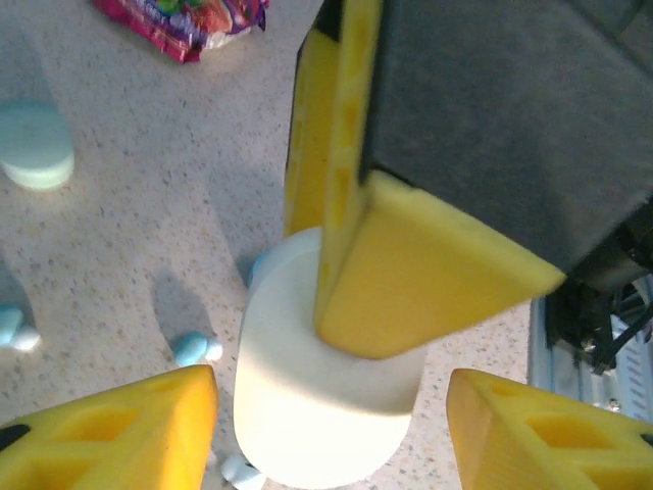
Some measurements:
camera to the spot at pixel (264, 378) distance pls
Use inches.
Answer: ~3.2 inches
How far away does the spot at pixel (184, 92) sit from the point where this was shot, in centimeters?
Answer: ~33.9 centimeters
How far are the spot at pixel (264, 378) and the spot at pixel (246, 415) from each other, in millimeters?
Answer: ~10 millimeters
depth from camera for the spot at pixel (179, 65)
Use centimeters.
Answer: ~35.3 centimeters
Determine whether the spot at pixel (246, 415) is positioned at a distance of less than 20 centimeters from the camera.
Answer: yes
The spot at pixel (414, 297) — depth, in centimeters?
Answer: ~6.3 centimeters
